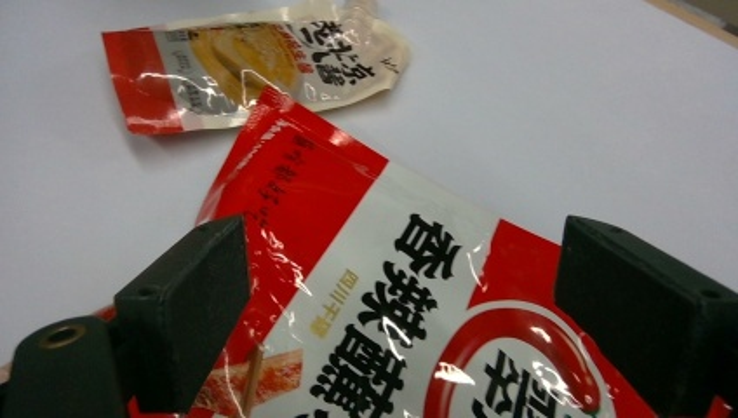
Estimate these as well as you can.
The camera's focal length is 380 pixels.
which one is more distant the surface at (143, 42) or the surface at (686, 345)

the surface at (143, 42)

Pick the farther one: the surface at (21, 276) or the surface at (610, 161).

the surface at (610, 161)

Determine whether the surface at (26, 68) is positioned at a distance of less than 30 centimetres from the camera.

yes

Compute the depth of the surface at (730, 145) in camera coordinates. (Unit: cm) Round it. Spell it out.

twenty-three centimetres

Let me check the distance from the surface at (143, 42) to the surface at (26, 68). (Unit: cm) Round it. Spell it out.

seven centimetres

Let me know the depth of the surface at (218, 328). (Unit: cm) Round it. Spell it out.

eight centimetres

